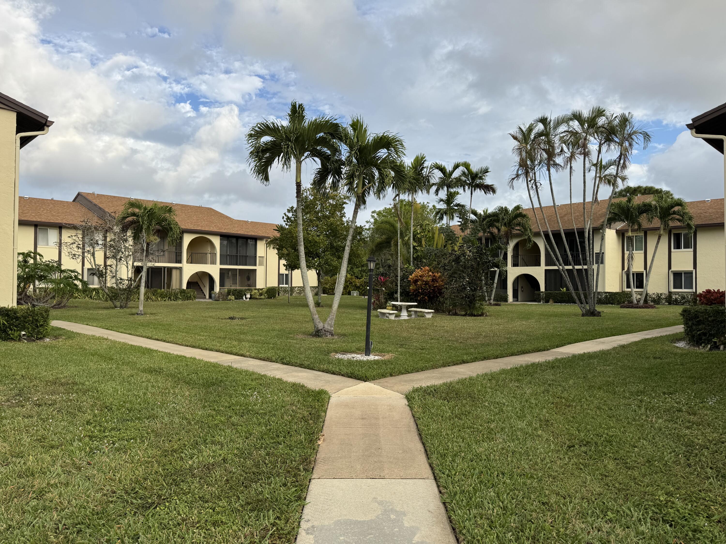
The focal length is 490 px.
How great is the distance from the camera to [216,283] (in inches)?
1606

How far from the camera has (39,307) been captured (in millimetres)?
12234

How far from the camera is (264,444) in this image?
5051 mm

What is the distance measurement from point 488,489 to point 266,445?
7.39 feet

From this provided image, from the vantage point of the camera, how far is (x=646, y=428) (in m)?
5.52

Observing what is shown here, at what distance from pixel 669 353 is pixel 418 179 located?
8.14 metres

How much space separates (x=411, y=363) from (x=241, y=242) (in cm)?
3589

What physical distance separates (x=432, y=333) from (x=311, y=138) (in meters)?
6.86

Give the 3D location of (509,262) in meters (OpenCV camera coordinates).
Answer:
(11.94, -0.80, 39.94)

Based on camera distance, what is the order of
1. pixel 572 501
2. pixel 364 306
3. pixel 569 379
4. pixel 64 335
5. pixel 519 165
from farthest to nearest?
pixel 364 306 → pixel 519 165 → pixel 64 335 → pixel 569 379 → pixel 572 501

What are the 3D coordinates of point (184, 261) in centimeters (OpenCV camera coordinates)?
(-1412, -85, 3859)

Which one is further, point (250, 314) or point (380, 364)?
point (250, 314)

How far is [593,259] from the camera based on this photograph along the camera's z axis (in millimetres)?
30969

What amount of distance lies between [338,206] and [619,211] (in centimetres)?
1642

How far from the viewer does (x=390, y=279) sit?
84.0ft

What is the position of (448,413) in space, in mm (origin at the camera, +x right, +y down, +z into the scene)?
(1061, 1771, 6094)

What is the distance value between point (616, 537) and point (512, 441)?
1.79 m

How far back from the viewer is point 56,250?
109ft

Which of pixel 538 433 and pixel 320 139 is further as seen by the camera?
pixel 320 139

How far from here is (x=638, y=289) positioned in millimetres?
33750

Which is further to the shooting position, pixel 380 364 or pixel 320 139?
pixel 320 139

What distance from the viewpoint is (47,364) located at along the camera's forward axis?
345 inches

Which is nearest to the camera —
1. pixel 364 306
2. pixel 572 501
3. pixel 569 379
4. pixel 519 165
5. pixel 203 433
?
pixel 572 501
